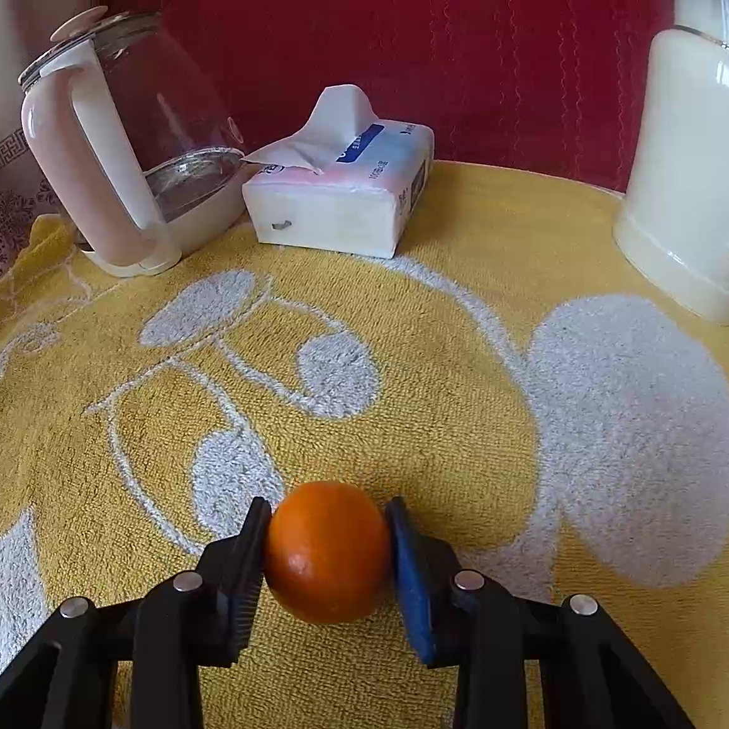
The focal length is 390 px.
1. width of the orange @ column 327, row 540? Report lengths in centimetres. Just the number.
3.2
2. i need the depth for the orange @ column 327, row 540
Report lengths in centimetres. Just the number.
9.2
